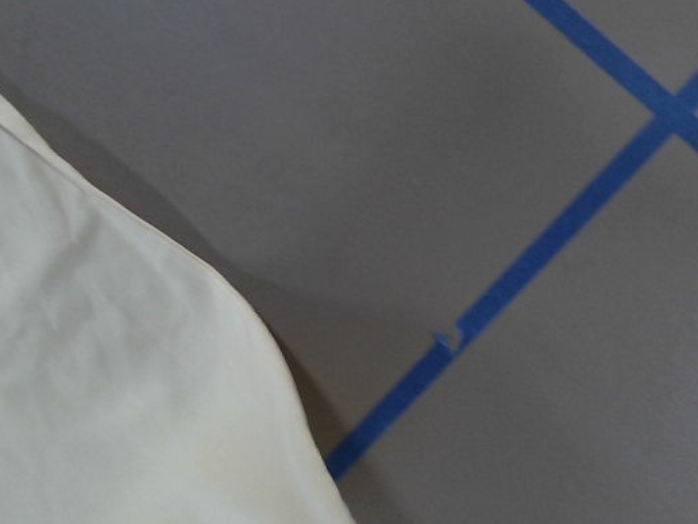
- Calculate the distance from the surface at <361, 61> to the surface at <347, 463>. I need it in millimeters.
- 169 millimeters.
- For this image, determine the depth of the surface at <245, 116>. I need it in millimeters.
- 266 millimeters.
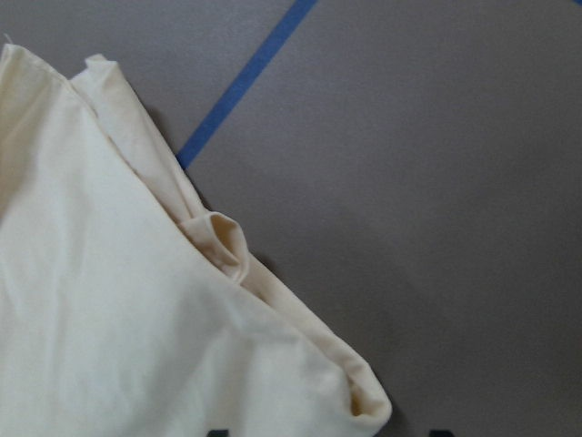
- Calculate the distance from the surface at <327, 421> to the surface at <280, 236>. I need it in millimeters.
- 86 millimeters.
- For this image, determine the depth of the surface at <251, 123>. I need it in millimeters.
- 219 millimeters.
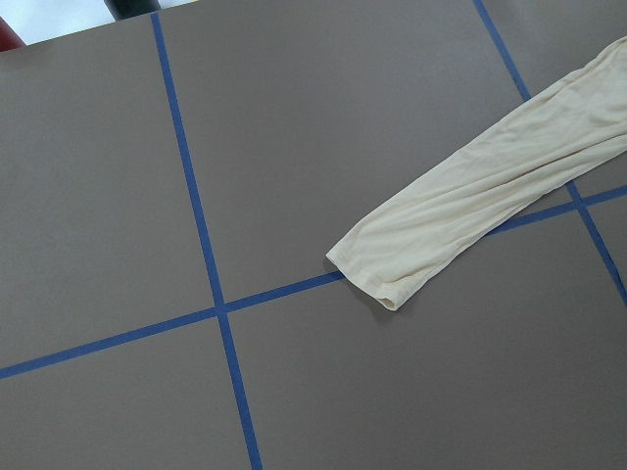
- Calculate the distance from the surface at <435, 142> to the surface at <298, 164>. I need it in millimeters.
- 159 millimeters.
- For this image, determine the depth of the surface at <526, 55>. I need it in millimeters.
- 551 millimeters.
